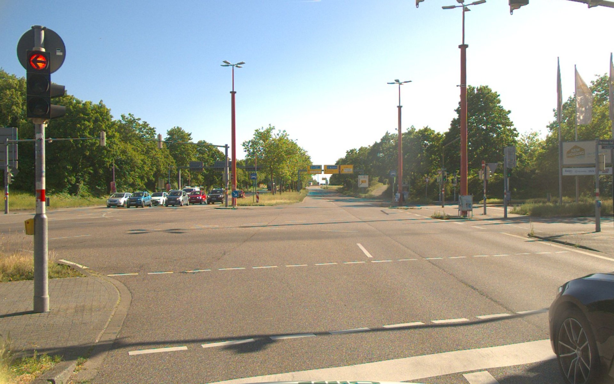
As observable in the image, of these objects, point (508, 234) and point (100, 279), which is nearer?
point (100, 279)

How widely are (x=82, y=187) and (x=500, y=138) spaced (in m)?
53.7

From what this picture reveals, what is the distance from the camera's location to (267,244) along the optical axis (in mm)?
15003

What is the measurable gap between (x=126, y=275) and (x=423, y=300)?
5533mm

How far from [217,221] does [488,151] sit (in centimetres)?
4940

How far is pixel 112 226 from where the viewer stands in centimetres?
2221

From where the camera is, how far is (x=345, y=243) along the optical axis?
600 inches

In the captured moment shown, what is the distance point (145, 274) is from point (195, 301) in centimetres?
282

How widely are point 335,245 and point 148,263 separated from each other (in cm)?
555

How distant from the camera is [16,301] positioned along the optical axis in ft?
24.0

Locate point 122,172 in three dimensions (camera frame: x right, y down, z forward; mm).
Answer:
(-27207, -2275, 74177)

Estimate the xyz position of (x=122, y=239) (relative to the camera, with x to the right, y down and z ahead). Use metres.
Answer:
(-5.87, 1.51, 16.03)

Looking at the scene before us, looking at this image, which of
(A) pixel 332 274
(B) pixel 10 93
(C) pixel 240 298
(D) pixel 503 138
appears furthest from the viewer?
(B) pixel 10 93

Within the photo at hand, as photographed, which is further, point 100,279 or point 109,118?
point 109,118

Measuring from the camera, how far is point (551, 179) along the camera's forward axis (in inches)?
2650

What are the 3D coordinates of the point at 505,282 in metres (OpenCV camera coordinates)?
(3.42, 1.57, 9.16)

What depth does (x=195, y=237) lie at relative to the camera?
666 inches

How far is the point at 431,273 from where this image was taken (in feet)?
32.7

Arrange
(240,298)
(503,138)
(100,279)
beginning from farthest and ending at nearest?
1. (503,138)
2. (100,279)
3. (240,298)

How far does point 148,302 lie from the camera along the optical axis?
7.21 metres

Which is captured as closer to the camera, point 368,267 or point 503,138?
point 368,267

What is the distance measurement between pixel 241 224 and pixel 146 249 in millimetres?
9710

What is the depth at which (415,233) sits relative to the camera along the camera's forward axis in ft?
62.2
